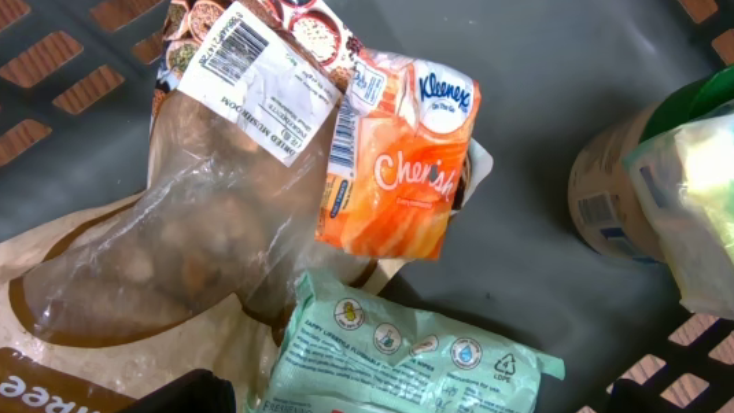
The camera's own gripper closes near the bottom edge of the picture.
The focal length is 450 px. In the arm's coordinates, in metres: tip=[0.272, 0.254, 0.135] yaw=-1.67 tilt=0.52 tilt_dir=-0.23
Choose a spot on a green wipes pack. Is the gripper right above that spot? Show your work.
Green wipes pack: pixel (399, 402)
Going straight down, the gripper lands at: (396, 334)
Gap right in the picture: about 0.002 m
Gap up in the picture: about -0.027 m
Picture right, in the arm's axes = (cos(yaw), sin(yaw)) = (cos(-1.67), sin(-1.67)) = (-0.099, -0.995)
Picture up, in the arm's axes = (-sin(yaw), cos(yaw)) = (0.995, -0.099)
Move = gap right * picture right + gap up * picture up = 0.002 * (-0.099, -0.995) + (-0.027) * (0.995, -0.099) = (-0.027, 0.001) m
Goal = tip + move = (0.272, 0.254) + (-0.027, 0.001) = (0.245, 0.255) m
Distance to move = sqrt((-0.027)^2 + 0.001^2) = 0.027 m
Lined up (within 0.02 m)? 0.027 >= 0.02, so no
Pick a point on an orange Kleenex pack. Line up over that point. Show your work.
Orange Kleenex pack: pixel (410, 103)
Going straight down, the gripper lands at: (396, 334)
Gap right in the picture: about 0.003 m
Gap up in the picture: about 0.085 m
Picture right, in the arm's axes = (cos(yaw), sin(yaw)) = (cos(-1.67), sin(-1.67)) = (-0.099, -0.995)
Picture up, in the arm's axes = (-sin(yaw), cos(yaw)) = (0.995, -0.099)
Move = gap right * picture right + gap up * picture up = 0.003 * (-0.099, -0.995) + 0.085 * (0.995, -0.099) = (0.084, -0.011) m
Goal = tip + move = (0.272, 0.254) + (0.084, -0.011) = (0.356, 0.243) m
Distance to move = sqrt(0.084^2 + (-0.011)^2) = 0.085 m
Lined up to begin with (within 0.02 m)? 0.085 >= 0.02, so no
